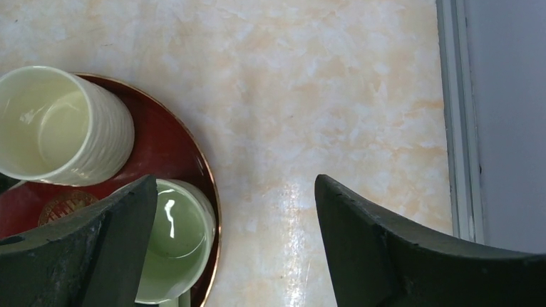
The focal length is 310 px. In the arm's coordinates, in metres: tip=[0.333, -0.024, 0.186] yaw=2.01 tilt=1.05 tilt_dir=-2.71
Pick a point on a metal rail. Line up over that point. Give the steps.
Metal rail: at (457, 101)
Where the gripper would land: (238, 187)
Error right in the picture ≈ 0.238 m
Error up in the picture ≈ 0.092 m
Picture right, in the arm's axes = (cos(yaw), sin(yaw)) = (cos(2.01), sin(2.01)) = (-0.425, 0.905)
Picture up, in the arm's axes = (-sin(yaw), cos(yaw)) = (-0.905, -0.425)
Move = error right × picture right + error up × picture up = 0.238 × (-0.425, 0.905) + 0.092 × (-0.905, -0.425) = (-0.184, 0.176) m
Target = tip + move = (0.333, -0.024) + (-0.184, 0.176) = (0.149, 0.152) m
Length of the move = √((-0.184)² + 0.176²) = 0.255 m
Lined up already (within 0.02 m)? 0.255 ≥ 0.02, so no
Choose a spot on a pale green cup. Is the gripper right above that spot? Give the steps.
Pale green cup: at (173, 243)
Where the gripper would land: (238, 187)
Error right in the picture ≈ -0.063 m
Error up in the picture ≈ -0.054 m
Picture right, in the arm's axes = (cos(yaw), sin(yaw)) = (cos(2.01), sin(2.01)) = (-0.425, 0.905)
Picture up, in the arm's axes = (-sin(yaw), cos(yaw)) = (-0.905, -0.425)
Move = error right × picture right + error up × picture up = -0.063 × (-0.425, 0.905) + (-0.054) × (-0.905, -0.425) = (0.076, -0.034) m
Target = tip + move = (0.333, -0.024) + (0.076, -0.034) = (0.409, -0.058) m
Length of the move = √(0.076² + (-0.034)²) = 0.083 m
Lined up (within 0.02 m)? 0.083 ≥ 0.02, so no
